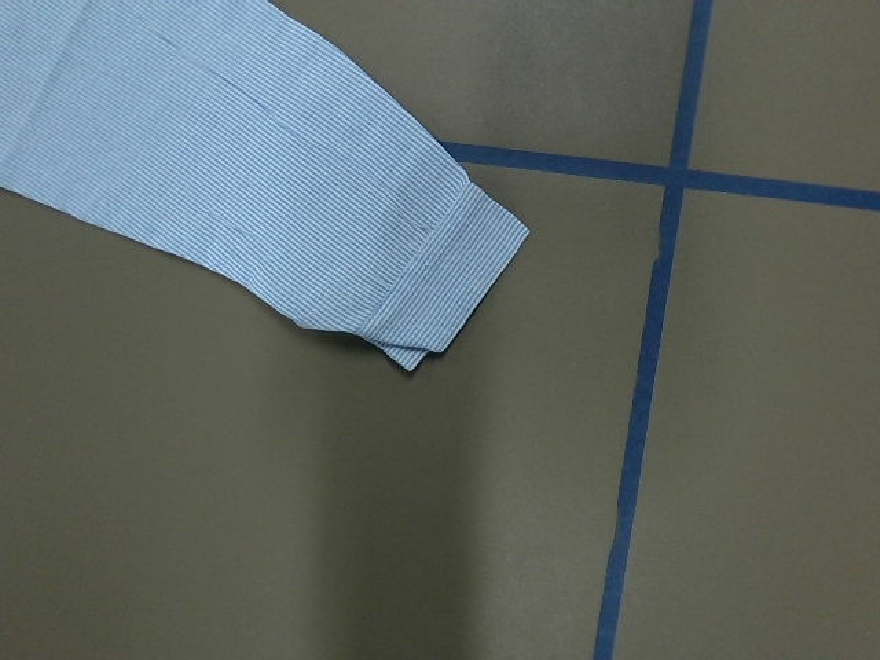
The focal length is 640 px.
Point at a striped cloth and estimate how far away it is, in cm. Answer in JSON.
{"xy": [202, 129], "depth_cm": 37.0}
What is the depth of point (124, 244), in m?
0.375
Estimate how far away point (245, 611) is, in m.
0.364
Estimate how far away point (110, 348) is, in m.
0.375
